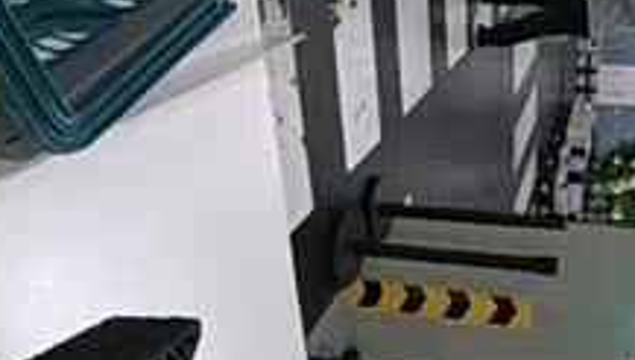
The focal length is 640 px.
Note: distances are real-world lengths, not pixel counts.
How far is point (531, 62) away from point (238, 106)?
7.801 m

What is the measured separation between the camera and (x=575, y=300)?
245.9 centimetres

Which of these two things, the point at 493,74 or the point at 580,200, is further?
the point at 580,200

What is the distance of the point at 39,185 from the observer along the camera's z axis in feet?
1.337

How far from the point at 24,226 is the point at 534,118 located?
8.570m

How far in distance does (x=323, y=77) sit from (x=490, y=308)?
1132mm

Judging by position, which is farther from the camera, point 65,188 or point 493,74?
point 493,74

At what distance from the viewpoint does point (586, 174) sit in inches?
394.64

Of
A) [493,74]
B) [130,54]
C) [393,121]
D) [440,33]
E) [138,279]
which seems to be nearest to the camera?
[130,54]

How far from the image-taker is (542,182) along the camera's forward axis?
9.132 meters

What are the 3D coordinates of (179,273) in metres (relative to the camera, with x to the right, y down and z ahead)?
(-0.104, 0.072, 0.532)

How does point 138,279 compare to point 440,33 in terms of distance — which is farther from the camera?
point 440,33

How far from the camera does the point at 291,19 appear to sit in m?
2.178

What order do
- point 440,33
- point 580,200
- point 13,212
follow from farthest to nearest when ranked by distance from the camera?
point 580,200 > point 440,33 > point 13,212

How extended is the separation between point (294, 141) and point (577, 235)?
152.1 centimetres

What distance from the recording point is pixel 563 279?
2610 mm

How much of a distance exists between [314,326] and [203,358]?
6.721 ft

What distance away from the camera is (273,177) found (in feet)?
2.108

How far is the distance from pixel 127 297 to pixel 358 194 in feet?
7.825

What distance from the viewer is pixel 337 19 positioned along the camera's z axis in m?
2.503

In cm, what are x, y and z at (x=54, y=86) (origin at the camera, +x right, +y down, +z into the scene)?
(-7.6, -2.8, 20.2)

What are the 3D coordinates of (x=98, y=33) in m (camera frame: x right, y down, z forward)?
(-0.079, -0.054, 0.248)

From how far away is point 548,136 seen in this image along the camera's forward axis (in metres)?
10.125
